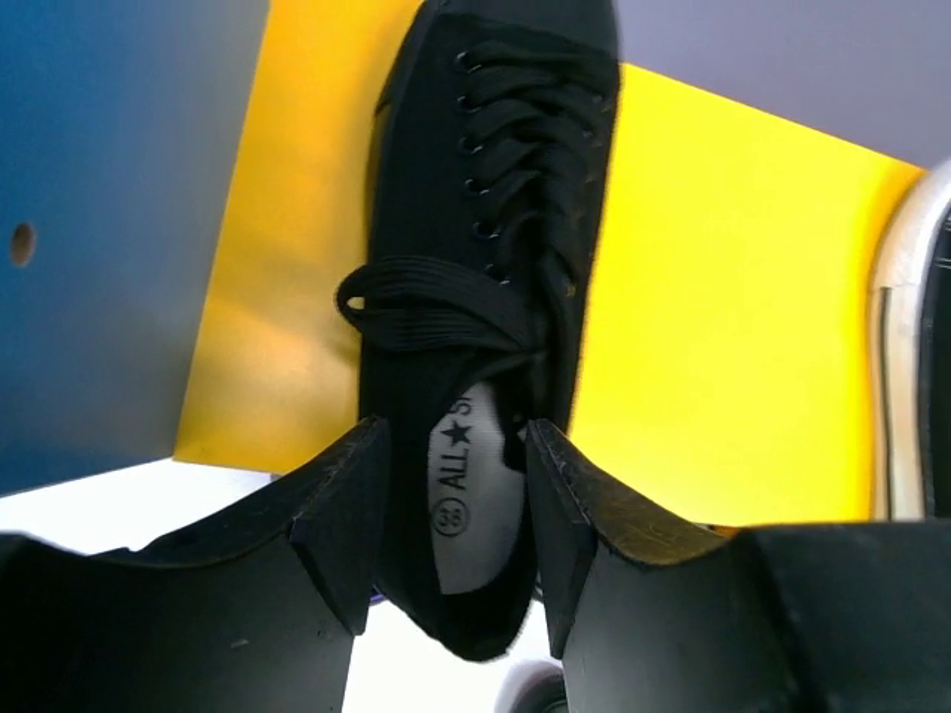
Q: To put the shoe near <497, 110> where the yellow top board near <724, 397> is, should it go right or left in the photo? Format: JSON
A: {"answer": "right"}
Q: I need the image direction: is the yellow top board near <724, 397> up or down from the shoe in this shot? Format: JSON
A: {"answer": "down"}
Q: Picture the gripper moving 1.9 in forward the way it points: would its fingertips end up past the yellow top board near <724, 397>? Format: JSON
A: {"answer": false}
